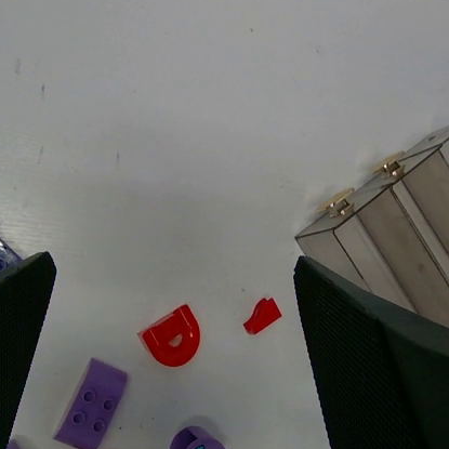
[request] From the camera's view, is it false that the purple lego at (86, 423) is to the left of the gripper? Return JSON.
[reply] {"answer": "no"}
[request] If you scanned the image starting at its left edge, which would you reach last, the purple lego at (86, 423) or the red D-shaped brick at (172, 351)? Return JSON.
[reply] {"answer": "the red D-shaped brick"}
